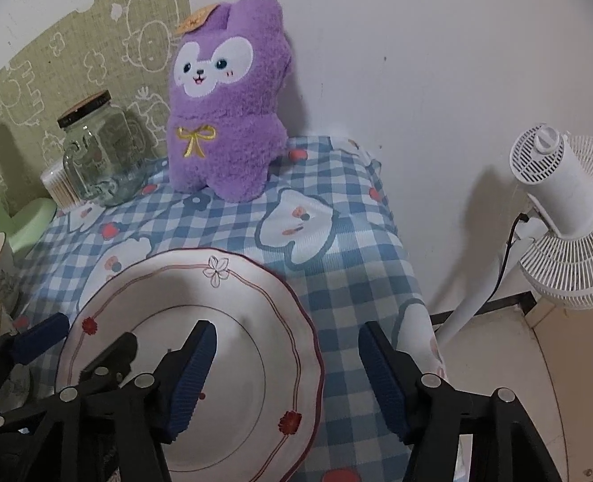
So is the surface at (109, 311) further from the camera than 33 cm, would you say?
No
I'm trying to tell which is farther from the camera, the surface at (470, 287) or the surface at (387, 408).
The surface at (470, 287)
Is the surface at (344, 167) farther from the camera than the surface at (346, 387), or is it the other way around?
The surface at (344, 167)
